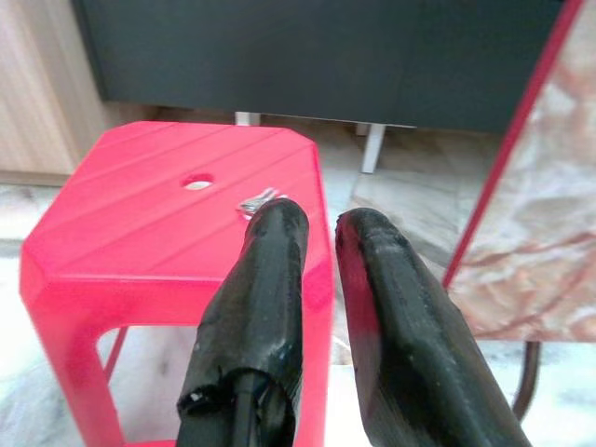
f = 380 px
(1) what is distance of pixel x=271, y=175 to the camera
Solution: 39.9 centimetres
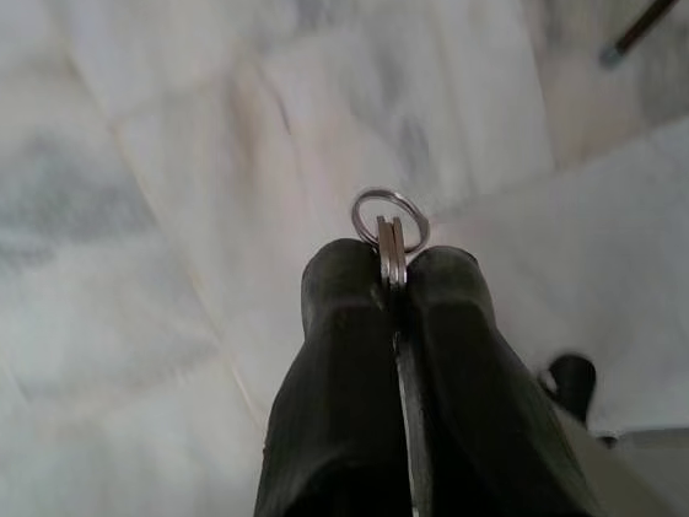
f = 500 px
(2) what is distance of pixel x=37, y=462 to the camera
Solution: 66.1 centimetres
